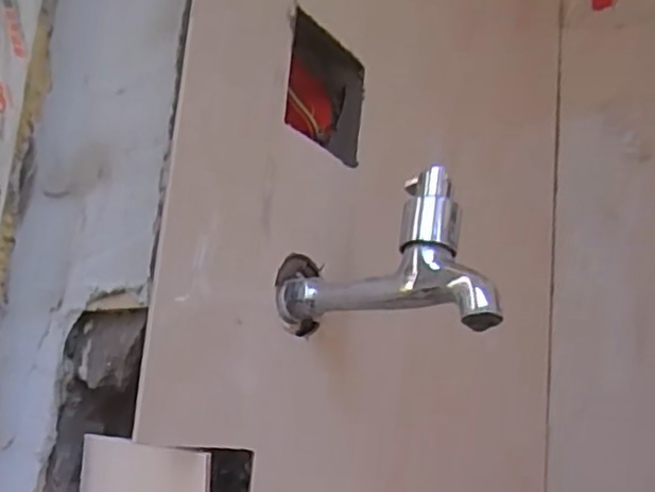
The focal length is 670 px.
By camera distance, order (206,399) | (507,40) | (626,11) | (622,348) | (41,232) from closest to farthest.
(206,399) → (41,232) → (622,348) → (626,11) → (507,40)

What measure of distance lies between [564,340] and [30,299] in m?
0.510

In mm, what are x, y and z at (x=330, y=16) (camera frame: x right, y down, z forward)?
(3, -292, 907)

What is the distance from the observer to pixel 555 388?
2.198 feet

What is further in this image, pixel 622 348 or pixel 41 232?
pixel 622 348

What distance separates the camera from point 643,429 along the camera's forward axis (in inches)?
23.78

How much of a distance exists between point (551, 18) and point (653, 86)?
0.152m

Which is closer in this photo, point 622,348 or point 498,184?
point 622,348

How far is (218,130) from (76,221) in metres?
0.109

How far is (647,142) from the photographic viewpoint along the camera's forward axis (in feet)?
2.208

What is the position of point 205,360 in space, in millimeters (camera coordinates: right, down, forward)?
(-59, 55, 315)

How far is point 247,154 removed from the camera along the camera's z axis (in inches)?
14.03

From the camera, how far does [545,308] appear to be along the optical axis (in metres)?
0.699

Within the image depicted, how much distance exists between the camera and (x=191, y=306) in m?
0.311

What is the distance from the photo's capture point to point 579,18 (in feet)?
2.498

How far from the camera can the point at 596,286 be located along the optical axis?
671 millimetres

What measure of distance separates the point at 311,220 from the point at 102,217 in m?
0.117

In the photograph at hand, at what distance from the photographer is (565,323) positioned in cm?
68.2

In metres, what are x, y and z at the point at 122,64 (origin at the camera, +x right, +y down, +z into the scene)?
(-0.119, -0.103, 0.398)

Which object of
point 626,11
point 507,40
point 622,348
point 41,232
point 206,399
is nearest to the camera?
point 206,399

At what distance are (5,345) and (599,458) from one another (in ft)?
1.732

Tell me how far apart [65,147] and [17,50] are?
0.266 feet

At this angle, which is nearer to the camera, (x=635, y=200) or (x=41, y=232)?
(x=41, y=232)
